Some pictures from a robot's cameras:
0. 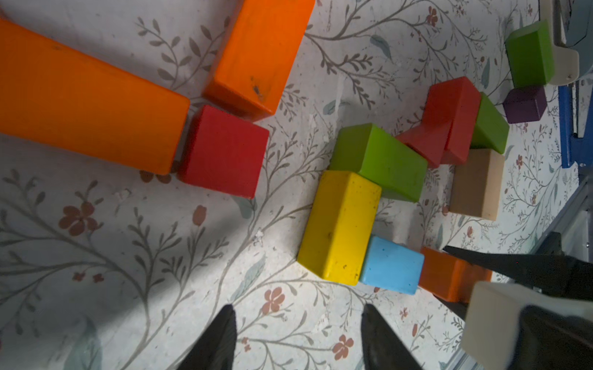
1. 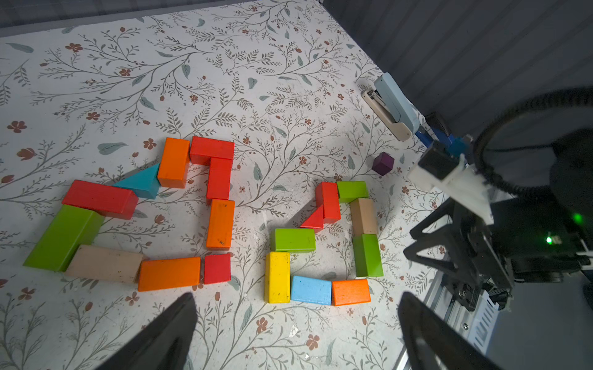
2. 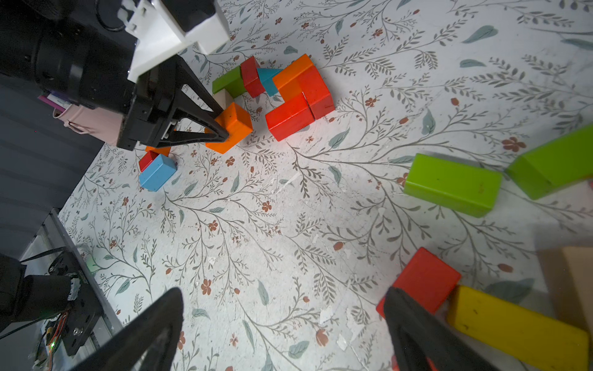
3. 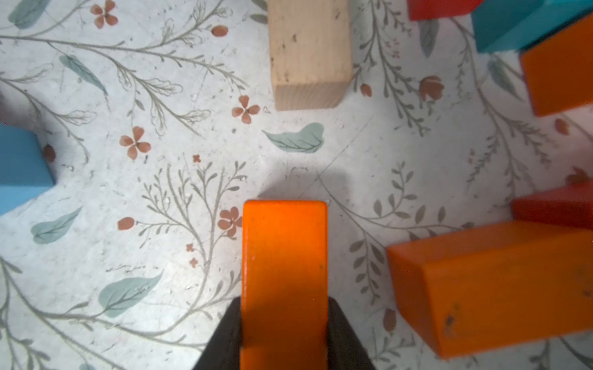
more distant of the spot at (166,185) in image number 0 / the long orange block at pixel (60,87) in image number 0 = spot at (166,185) in image number 0
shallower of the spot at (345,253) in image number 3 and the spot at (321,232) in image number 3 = spot at (321,232) in image number 3
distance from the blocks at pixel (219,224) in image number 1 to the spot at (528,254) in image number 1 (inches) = 13.2
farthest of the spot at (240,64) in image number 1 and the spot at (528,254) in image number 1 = spot at (240,64) in image number 1
